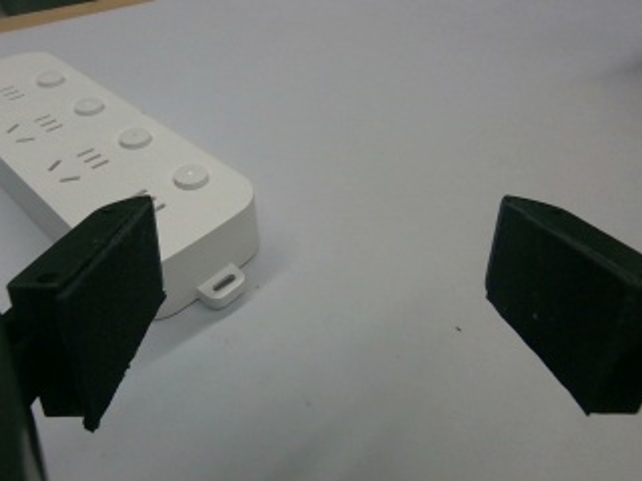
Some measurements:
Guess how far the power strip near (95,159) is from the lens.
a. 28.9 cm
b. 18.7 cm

b.

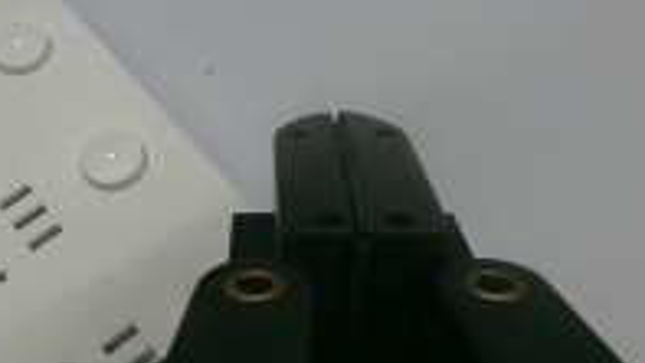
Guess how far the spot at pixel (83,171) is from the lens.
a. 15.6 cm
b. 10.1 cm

a.

